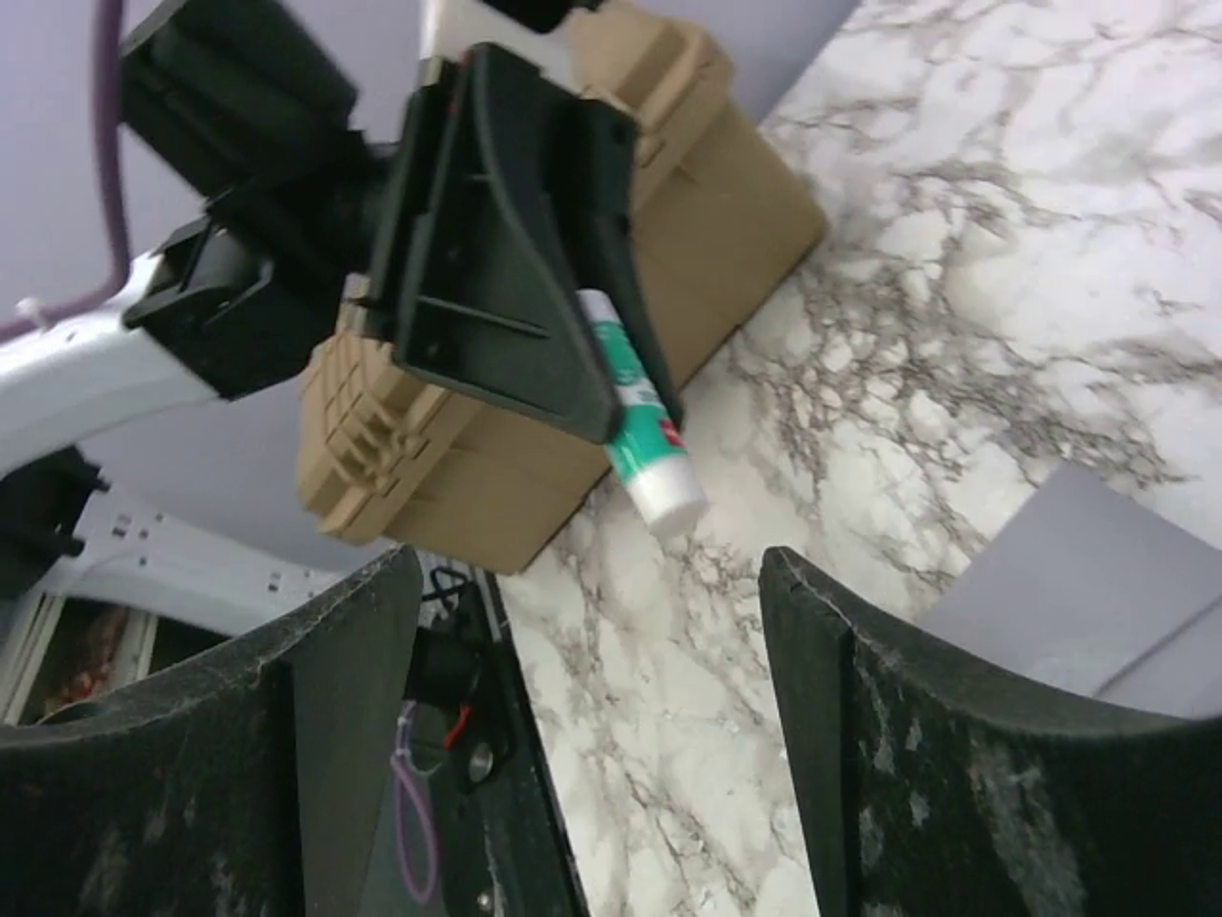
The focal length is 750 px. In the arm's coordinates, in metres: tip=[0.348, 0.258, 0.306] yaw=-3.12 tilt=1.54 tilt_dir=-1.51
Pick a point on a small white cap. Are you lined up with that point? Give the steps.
Small white cap: pixel (669, 495)
Where the gripper would land if lowered straight down: (1069, 807)
Error right in the picture ~ -0.003 m
Error up in the picture ~ 0.033 m
Picture right, in the arm's axes = (cos(yaw), sin(yaw)) = (cos(-3.12), sin(-3.12)) = (-1.000, -0.022)
Picture up, in the arm's axes = (-sin(yaw), cos(yaw)) = (0.022, -1.000)
Move = error right * picture right + error up * picture up = -0.003 * (-1.000, -0.022) + 0.033 * (0.022, -1.000) = (0.004, -0.033) m
New position = tip + move = (0.348, 0.258) + (0.004, -0.033) = (0.352, 0.225) m
Distance to move = sqrt(0.004**2 + (-0.033)**2) = 0.033 m
Lined up (within 0.02 m)? 0.033 >= 0.02, so no
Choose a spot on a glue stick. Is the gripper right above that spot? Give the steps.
Glue stick: pixel (646, 453)
Where the gripper would land if lowered straight down: (1069, 807)
Error right in the picture ~ -0.005 m
Error up in the picture ~ 0.044 m
Picture right, in the arm's axes = (cos(yaw), sin(yaw)) = (cos(-3.12), sin(-3.12)) = (-1.000, -0.022)
Picture up, in the arm's axes = (-sin(yaw), cos(yaw)) = (0.022, -1.000)
Move = error right * picture right + error up * picture up = -0.005 * (-1.000, -0.022) + 0.044 * (0.022, -1.000) = (0.006, -0.044) m
New position = tip + move = (0.348, 0.258) + (0.006, -0.044) = (0.354, 0.214) m
Distance to move = sqrt(0.006**2 + (-0.044)**2) = 0.044 m
Lined up (within 0.02 m)? 0.044 >= 0.02, so no
